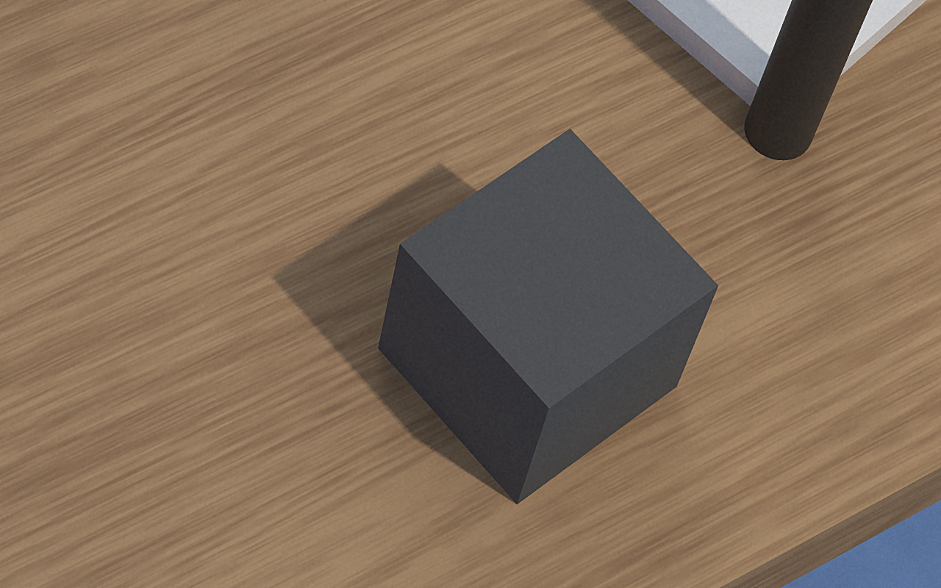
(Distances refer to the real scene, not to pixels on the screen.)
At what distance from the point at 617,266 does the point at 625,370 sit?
0.021m

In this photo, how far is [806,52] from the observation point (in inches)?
24.71

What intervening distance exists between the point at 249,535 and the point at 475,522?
0.047 m

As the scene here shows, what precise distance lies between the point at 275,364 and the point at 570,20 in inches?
4.43

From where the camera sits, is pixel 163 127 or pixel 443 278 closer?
pixel 443 278

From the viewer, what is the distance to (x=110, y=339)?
2.044 ft

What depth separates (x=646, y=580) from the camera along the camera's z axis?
2.007 ft

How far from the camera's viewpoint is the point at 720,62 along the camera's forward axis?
0.669 m

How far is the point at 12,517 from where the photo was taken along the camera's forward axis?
0.601m

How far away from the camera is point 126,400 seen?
2.023 feet

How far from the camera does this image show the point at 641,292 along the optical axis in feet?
1.940

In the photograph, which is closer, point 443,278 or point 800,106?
point 443,278

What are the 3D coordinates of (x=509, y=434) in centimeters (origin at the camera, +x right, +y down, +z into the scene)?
(0.8, 2.9, 59.9)

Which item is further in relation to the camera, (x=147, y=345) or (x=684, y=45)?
(x=684, y=45)

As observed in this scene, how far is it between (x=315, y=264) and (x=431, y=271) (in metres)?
0.056

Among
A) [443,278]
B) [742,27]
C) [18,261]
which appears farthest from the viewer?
[742,27]

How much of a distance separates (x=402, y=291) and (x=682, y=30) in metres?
0.110

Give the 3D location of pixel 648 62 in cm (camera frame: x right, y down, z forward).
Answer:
(4.1, -5.3, 67.3)

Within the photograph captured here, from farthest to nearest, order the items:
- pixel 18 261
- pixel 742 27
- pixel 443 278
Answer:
pixel 742 27, pixel 18 261, pixel 443 278

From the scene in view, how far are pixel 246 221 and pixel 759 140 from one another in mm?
116

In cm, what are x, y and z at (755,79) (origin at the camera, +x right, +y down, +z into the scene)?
(6.4, -4.8, 66.4)

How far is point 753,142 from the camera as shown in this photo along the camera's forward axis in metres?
0.664

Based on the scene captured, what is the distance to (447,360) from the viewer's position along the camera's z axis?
0.603 meters
